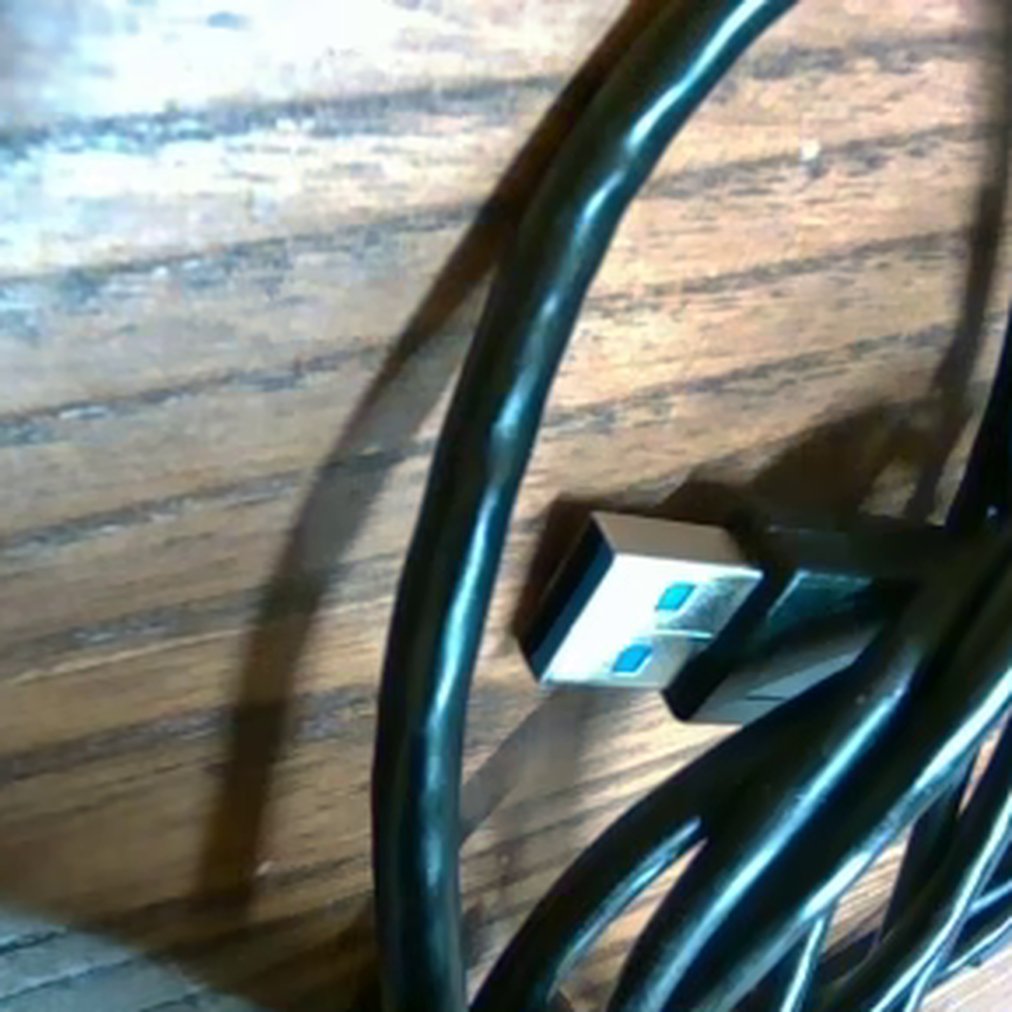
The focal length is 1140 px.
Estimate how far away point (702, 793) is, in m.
0.082
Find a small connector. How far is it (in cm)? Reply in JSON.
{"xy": [653, 583], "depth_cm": 7.5}
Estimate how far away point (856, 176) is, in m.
0.071
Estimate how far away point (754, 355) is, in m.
0.075
